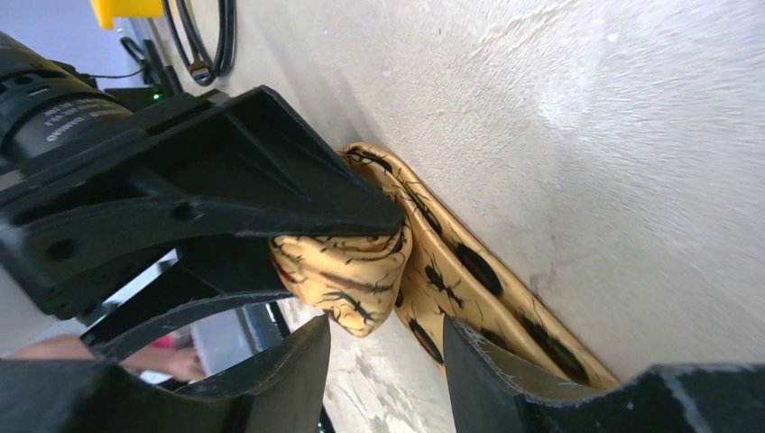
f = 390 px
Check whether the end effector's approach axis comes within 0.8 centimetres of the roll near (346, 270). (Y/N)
N

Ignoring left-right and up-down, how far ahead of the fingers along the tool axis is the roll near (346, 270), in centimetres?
1.4

